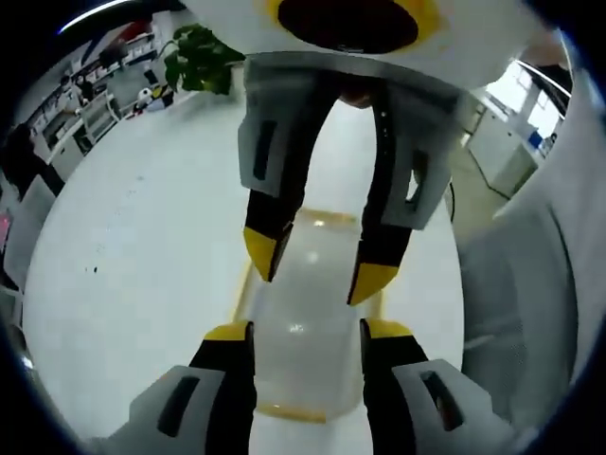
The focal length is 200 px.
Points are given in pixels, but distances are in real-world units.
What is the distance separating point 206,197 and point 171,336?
0.21 metres

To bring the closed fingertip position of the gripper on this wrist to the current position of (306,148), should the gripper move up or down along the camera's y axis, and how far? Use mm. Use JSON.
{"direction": "up", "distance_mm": 87}

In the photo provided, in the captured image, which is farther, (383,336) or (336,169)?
(336,169)

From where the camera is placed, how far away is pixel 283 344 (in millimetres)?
186

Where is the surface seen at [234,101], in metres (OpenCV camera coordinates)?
(-0.216, -0.368, 0.476)

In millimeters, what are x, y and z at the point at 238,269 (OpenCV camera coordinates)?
(-84, 49, 227)

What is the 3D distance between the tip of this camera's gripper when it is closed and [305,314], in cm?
9.2

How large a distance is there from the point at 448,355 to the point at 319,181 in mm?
322

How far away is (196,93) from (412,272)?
856mm

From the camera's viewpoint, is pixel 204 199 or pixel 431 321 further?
pixel 204 199

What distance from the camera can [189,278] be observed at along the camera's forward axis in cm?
21.4

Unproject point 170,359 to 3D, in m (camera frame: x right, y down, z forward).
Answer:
(-0.161, 0.154, 0.156)

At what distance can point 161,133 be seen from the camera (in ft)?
1.30

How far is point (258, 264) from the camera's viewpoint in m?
0.13

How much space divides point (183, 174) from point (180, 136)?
168mm

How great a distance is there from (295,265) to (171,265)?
0.547 feet

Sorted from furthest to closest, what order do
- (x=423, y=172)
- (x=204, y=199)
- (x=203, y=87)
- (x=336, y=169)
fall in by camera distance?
(x=203, y=87) → (x=336, y=169) → (x=204, y=199) → (x=423, y=172)

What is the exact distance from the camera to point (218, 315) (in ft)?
0.64

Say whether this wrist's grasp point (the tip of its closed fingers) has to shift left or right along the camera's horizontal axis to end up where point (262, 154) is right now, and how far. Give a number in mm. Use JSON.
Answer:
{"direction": "left", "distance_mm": 18}

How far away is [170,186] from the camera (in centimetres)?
29.2

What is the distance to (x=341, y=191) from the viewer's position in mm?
304

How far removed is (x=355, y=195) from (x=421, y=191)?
23.2 cm

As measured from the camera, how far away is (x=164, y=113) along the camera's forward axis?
47.0cm

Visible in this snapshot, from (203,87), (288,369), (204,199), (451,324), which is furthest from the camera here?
(203,87)

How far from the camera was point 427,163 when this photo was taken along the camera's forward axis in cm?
6.5

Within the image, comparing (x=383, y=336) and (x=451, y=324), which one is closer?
(x=383, y=336)

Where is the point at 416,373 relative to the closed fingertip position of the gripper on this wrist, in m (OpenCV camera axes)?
(0.041, 0.001, -0.075)
